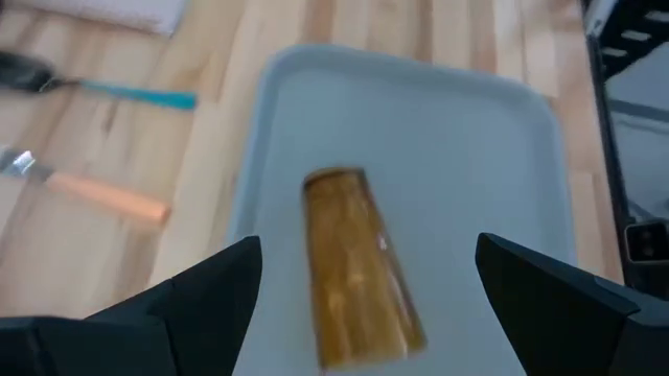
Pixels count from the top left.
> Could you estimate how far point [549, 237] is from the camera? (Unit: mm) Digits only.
358
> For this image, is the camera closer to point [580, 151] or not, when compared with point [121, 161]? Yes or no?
no
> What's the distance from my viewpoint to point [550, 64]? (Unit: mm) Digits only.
452
